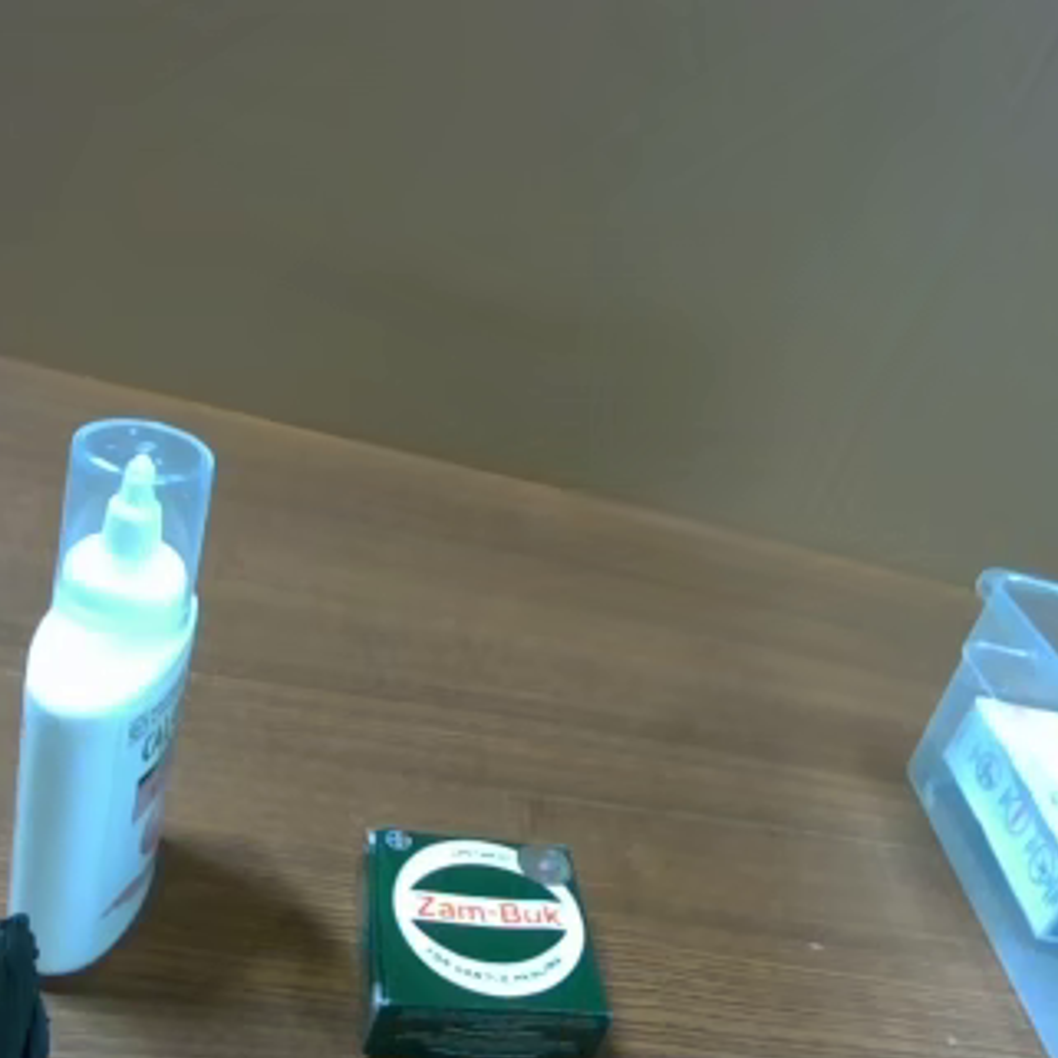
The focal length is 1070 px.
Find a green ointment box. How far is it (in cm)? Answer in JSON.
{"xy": [482, 977], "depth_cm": 28.2}
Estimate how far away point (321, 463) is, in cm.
57.5
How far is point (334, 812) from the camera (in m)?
0.354
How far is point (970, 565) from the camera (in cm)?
68.7
